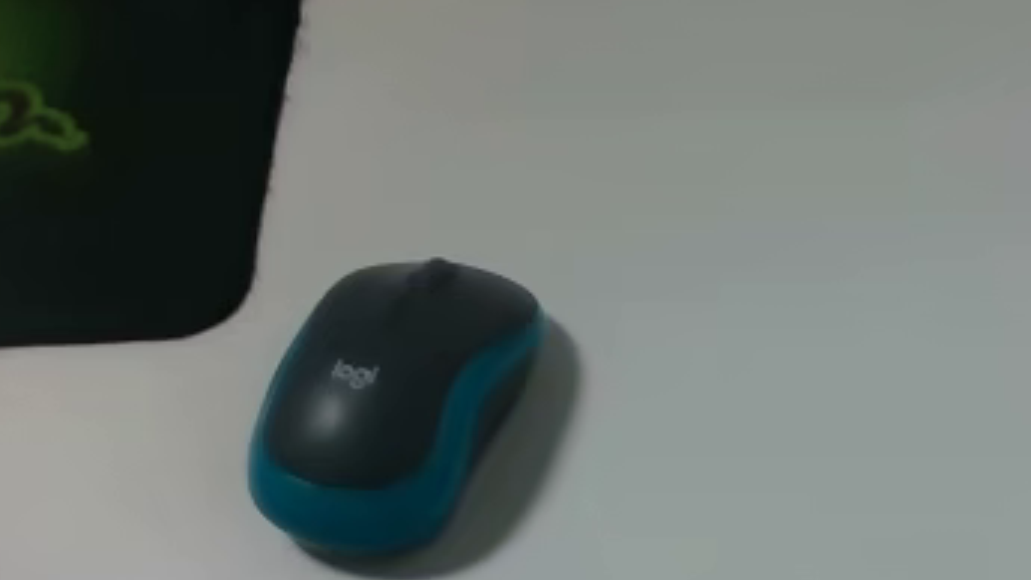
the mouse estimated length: 0.082 m
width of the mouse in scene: 0.053 m
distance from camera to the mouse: 0.434 m
